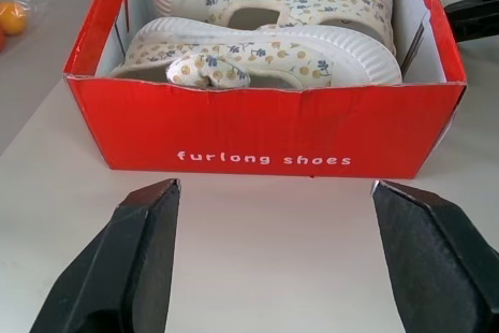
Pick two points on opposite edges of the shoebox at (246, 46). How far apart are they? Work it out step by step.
True size ~ 19.9 cm
Edges: (73, 46), (456, 46)
Size in pixels = 456 - 73 = 383 px
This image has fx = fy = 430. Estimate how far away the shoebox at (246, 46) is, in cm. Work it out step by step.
Depth = focal length * true size / size in pixels = 430 * 19.9 / 383 = 22.3 cm
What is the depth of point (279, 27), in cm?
24.7
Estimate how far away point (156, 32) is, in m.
0.257
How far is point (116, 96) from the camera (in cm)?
21.0
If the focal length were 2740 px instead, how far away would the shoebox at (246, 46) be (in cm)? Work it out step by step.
Depth = focal length * true size / size in pixels = 2740 * 19.9 / 383 = 142.4 cm
